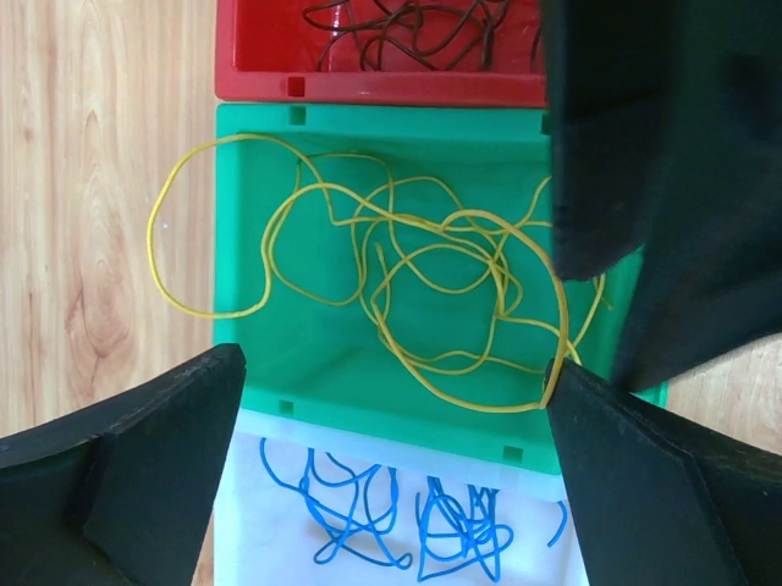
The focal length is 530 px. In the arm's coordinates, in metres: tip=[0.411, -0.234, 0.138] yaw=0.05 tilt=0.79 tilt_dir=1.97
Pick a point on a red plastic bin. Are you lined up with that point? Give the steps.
Red plastic bin: at (269, 45)
Spot straight below the gripper: (474, 306)
Offset right in the picture ~ -0.073 m
Offset up in the picture ~ 0.109 m
Picture right, in the arm's axes = (cos(yaw), sin(yaw)) = (cos(0.05), sin(0.05)) = (0.999, 0.050)
Picture up, in the arm's axes = (-sin(yaw), cos(yaw)) = (-0.050, 0.999)
Move = offset right * picture right + offset up * picture up = -0.073 * (0.999, 0.050) + 0.109 * (-0.050, 0.999) = (-0.078, 0.105) m
Target = tip + move = (0.411, -0.234) + (-0.078, 0.105) = (0.333, -0.129) m
Length of the move = sqrt((-0.078)**2 + 0.105**2) = 0.131 m
Lined up (within 0.02 m)? 0.131 >= 0.02, so no
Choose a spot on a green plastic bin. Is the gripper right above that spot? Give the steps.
Green plastic bin: at (326, 379)
Spot straight below the gripper: (474, 306)
Offset right in the picture ~ -0.052 m
Offset up in the picture ~ -0.026 m
Picture right, in the arm's axes = (cos(yaw), sin(yaw)) = (cos(0.05), sin(0.05)) = (0.999, 0.050)
Picture up, in the arm's axes = (-sin(yaw), cos(yaw)) = (-0.050, 0.999)
Move = offset right * picture right + offset up * picture up = -0.052 * (0.999, 0.050) + (-0.026) * (-0.050, 0.999) = (-0.051, -0.029) m
Target = tip + move = (0.411, -0.234) + (-0.051, -0.029) = (0.360, -0.263) m
Length of the move = sqrt((-0.051)**2 + (-0.029)**2) = 0.059 m
Lined up (within 0.02 m)? 0.059 >= 0.02, so no
